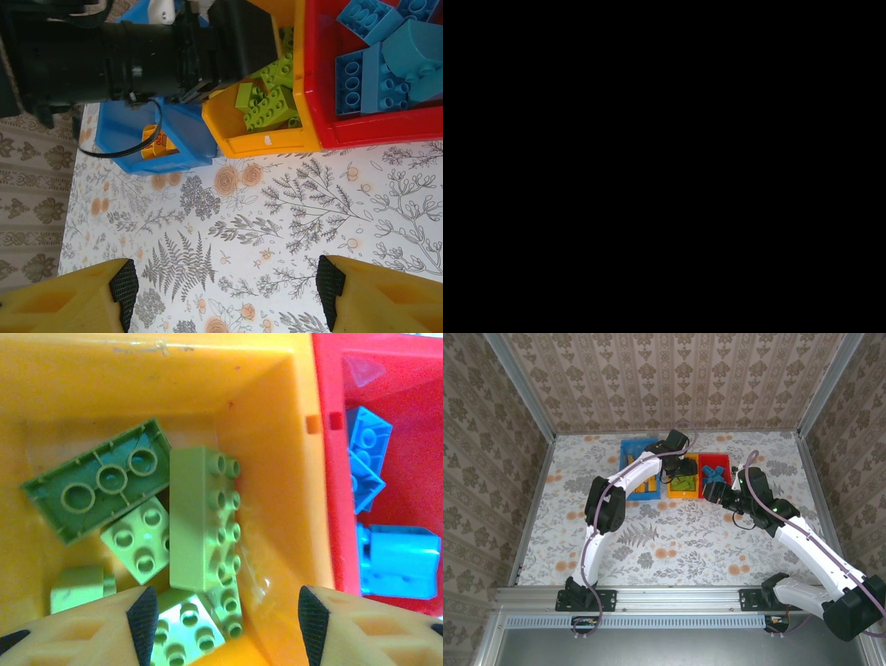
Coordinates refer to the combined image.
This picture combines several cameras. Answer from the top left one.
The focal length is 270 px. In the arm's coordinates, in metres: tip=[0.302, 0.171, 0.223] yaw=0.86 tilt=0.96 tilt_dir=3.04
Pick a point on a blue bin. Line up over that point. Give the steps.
Blue bin: pixel (124, 118)
Spot straight below the gripper: (369, 254)
Error right in the picture ≈ -0.293 m
Error up in the picture ≈ 0.204 m
Picture right, in the arm's axes = (cos(yaw), sin(yaw)) = (cos(0.86), sin(0.86)) = (0.652, 0.758)
Picture up, in the arm's axes = (-sin(yaw), cos(yaw)) = (-0.758, 0.652)
Move = error right * picture right + error up * picture up = -0.293 * (0.652, 0.758) + 0.204 * (-0.758, 0.652) = (-0.346, -0.089) m
New position = tip + move = (0.302, 0.171) + (-0.346, -0.089) = (-0.044, 0.082) m
Distance to move = sqrt((-0.346)^2 + (-0.089)^2) = 0.357 m
Lined up before the move (within 0.02 m)? 0.357 >= 0.02, so no
